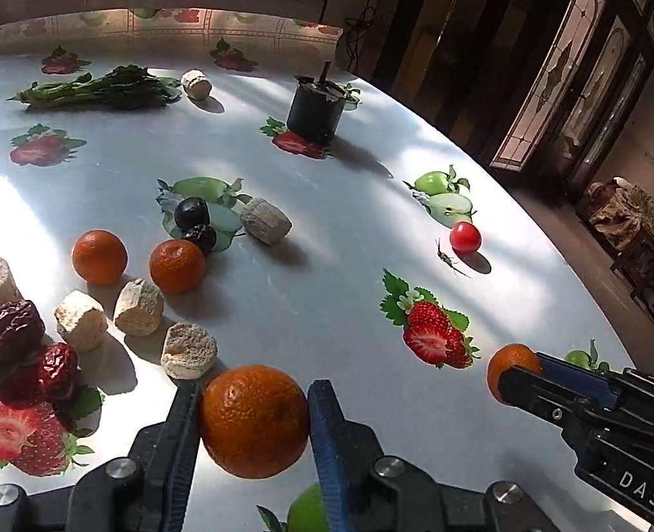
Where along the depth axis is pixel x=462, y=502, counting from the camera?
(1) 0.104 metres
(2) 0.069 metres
2
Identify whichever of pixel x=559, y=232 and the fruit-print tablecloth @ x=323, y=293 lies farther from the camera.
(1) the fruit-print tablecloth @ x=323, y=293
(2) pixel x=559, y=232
2
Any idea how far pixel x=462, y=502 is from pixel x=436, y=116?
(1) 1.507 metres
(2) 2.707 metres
1
